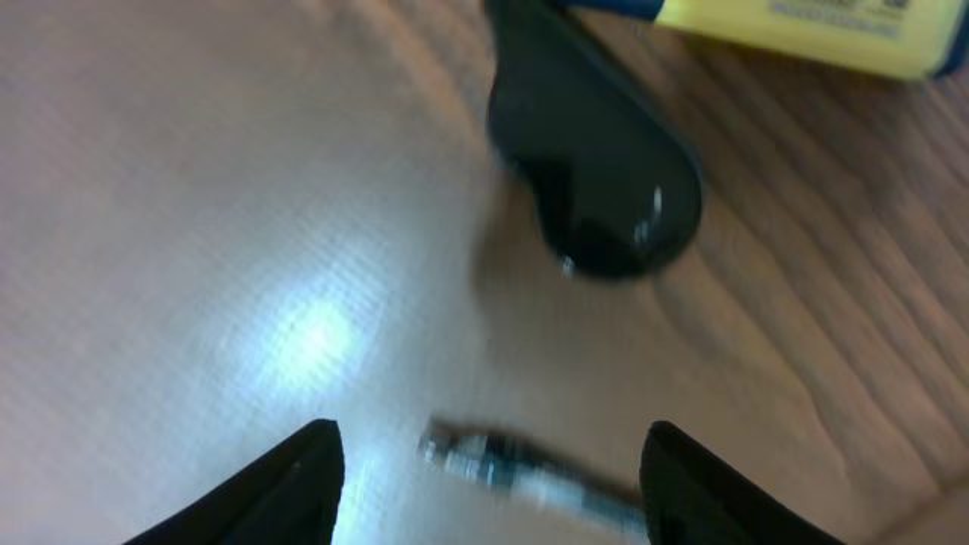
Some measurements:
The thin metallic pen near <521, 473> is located 79 millimeters from the end effector's fingertips.
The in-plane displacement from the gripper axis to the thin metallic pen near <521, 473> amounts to 12 millimeters to the right and 61 millimeters down.
